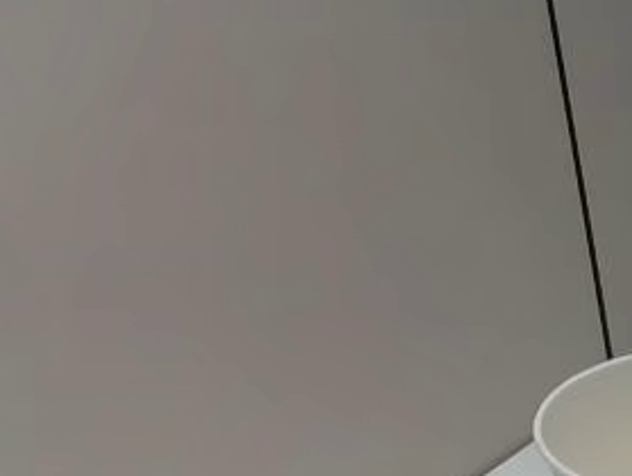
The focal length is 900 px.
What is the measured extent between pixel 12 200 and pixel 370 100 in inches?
6.53

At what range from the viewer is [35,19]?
1.008 feet

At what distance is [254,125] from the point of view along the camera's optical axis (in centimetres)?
36.5

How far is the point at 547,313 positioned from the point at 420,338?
85 millimetres

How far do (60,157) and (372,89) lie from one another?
0.147 meters

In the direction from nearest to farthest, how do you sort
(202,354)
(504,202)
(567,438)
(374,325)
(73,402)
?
(567,438), (73,402), (202,354), (374,325), (504,202)

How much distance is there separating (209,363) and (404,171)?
127 millimetres

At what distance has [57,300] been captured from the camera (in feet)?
1.050

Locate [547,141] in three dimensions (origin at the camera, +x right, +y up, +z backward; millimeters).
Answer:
(113, 47, -465)

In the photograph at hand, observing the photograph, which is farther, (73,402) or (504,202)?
(504,202)

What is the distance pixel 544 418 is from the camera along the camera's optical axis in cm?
28.5

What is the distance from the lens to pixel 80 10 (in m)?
0.317

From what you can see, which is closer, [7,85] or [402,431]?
[7,85]

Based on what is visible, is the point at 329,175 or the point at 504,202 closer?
the point at 329,175

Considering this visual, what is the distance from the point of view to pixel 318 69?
381mm

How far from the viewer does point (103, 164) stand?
0.327 meters

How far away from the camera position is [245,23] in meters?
0.359

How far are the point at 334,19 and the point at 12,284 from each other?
17.5 cm

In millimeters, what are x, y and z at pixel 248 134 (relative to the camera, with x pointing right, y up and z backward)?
(-28, 42, -364)

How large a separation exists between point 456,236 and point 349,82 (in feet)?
0.310

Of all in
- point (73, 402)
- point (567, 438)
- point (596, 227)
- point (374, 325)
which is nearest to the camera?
point (567, 438)

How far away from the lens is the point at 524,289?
46.5cm

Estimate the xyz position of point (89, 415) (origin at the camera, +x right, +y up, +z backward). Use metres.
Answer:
(-0.086, -0.068, -0.331)
